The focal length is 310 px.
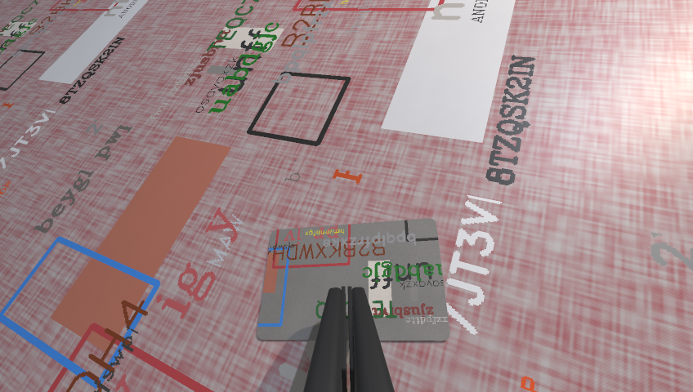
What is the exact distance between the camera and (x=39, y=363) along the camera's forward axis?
164mm

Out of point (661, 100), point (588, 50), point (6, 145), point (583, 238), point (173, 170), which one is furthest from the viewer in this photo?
point (6, 145)

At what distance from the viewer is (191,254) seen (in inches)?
6.84

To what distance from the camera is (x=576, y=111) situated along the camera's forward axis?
0.160m

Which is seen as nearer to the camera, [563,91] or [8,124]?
[563,91]

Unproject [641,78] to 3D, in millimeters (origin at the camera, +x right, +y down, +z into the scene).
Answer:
(152, -60, 160)

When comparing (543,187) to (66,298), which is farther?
(66,298)

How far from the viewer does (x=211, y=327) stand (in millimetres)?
151

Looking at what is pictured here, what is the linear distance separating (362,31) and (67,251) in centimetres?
24.8

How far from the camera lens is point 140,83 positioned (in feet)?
0.876

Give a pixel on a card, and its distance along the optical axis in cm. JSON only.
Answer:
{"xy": [356, 260], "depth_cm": 14.9}

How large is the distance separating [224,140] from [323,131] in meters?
0.070

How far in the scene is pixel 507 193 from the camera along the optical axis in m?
0.148

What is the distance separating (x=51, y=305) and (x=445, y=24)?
30.2 cm

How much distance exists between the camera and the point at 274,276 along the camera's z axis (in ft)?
0.509

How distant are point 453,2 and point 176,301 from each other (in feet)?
0.859

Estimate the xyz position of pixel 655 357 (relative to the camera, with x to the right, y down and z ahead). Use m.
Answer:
(0.109, 0.057, 0.109)

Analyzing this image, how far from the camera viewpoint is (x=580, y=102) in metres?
0.161
